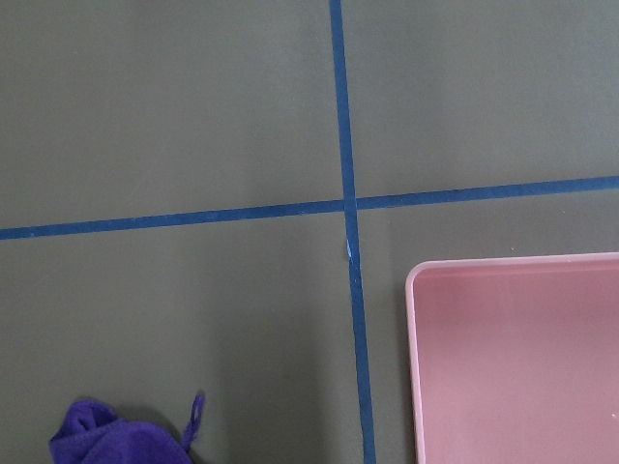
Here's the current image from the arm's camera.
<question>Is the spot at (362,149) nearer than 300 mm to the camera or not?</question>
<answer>No</answer>
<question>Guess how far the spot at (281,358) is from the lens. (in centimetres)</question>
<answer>37.3 cm</answer>
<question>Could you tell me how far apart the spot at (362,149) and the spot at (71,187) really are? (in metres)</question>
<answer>0.264 m</answer>
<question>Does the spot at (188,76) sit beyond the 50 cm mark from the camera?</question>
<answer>No</answer>
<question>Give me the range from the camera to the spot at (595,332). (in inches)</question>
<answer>13.6 in</answer>
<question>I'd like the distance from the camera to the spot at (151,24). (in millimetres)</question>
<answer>411 mm</answer>
